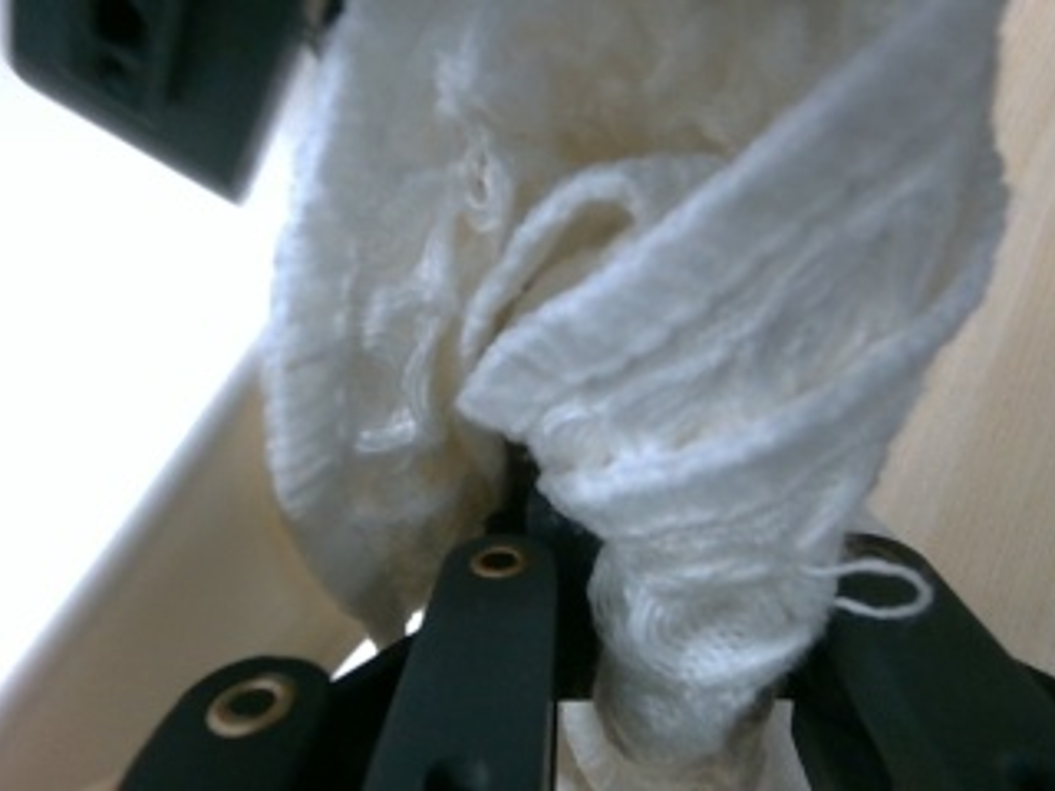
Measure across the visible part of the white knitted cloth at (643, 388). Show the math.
Physical size ≈ 6.2 cm
Edge pixels: (268, 388), (918, 388)
Size in pixels = 918 - 268 = 650 px
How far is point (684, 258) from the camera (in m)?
0.06
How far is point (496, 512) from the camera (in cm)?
8.7
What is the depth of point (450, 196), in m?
0.07
